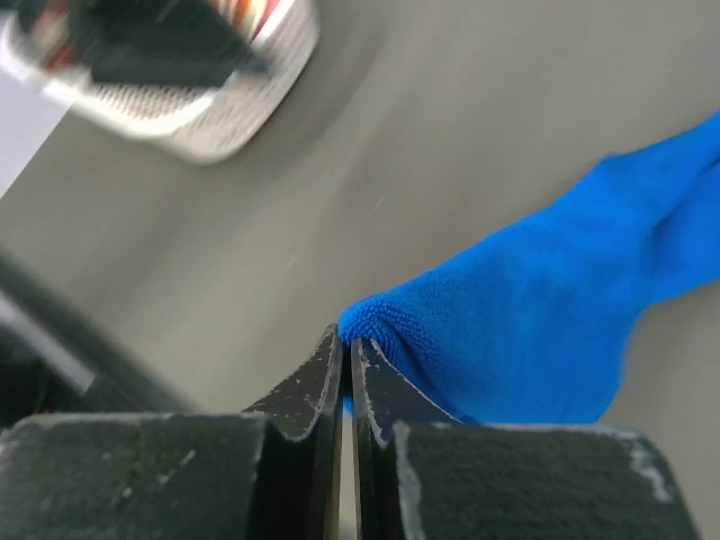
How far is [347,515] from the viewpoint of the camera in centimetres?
30.1

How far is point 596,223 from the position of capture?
0.980 feet

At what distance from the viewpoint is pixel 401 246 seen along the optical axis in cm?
35.9

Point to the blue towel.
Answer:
[528,315]

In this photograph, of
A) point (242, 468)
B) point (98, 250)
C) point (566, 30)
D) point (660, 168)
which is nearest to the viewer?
point (242, 468)

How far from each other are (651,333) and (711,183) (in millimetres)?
109

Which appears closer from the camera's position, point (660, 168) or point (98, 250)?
point (660, 168)

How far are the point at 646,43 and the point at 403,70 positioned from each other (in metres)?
0.204

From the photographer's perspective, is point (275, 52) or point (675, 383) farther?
point (275, 52)

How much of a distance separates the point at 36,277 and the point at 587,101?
0.567 m

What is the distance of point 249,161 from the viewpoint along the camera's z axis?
0.437 meters

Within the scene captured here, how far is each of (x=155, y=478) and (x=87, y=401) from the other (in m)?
0.442

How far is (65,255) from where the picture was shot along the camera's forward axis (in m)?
0.470

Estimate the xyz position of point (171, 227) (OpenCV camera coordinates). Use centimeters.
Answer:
(-18.8, -4.6, 43.8)

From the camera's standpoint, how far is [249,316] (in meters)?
0.378

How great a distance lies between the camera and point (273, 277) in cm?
38.4

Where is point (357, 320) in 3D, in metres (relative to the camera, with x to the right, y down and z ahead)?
(-0.001, 0.014, 0.132)

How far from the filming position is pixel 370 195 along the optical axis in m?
0.383
